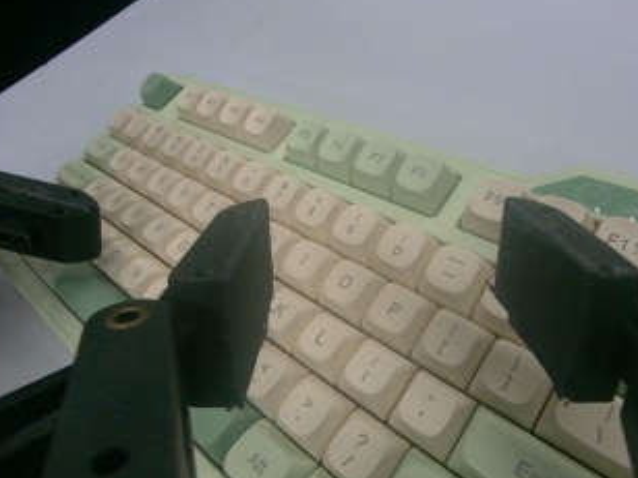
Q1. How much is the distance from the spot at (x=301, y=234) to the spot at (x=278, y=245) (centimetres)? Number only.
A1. 1.0

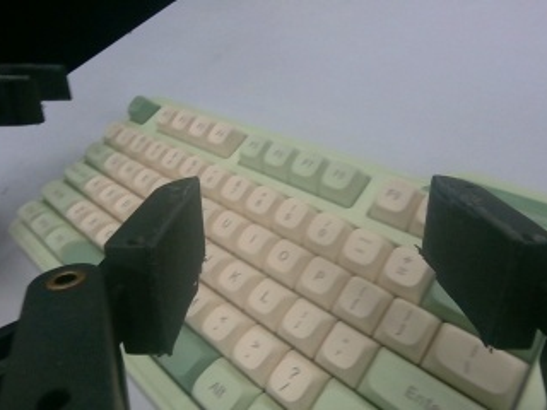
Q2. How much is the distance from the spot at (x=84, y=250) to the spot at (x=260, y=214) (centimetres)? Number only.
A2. 10.4

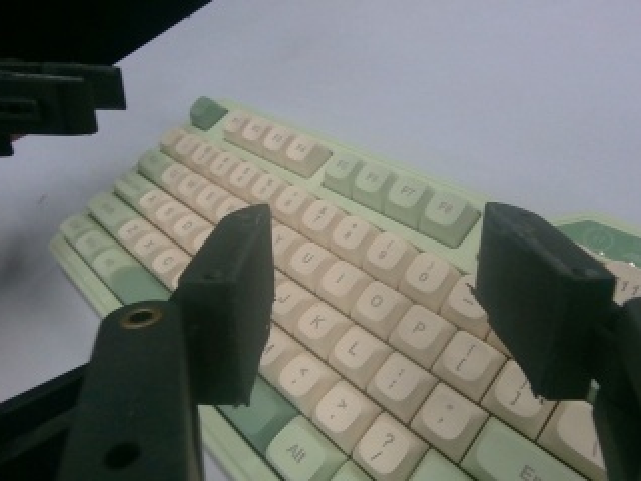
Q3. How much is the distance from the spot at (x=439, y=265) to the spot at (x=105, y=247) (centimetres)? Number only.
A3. 17.2

